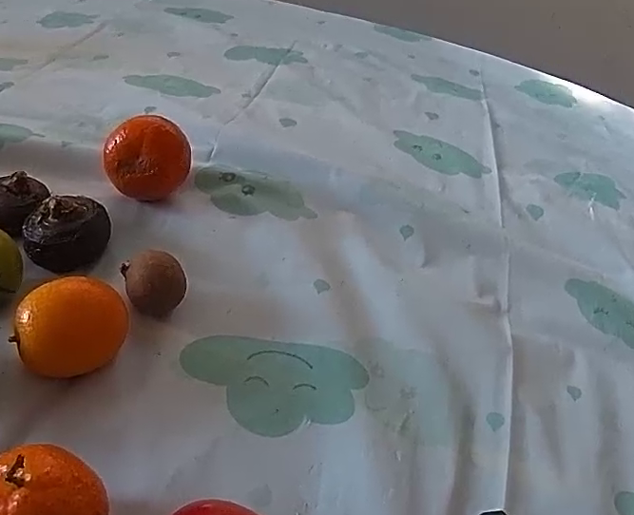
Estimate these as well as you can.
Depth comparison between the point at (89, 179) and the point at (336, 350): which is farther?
point at (89, 179)
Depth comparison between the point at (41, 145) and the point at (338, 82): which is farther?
point at (338, 82)
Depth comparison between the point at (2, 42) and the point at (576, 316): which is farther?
point at (2, 42)
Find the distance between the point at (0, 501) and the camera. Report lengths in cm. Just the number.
12.4
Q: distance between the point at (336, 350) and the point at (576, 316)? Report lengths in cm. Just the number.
13.3
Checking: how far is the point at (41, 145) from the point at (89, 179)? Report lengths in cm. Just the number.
4.3
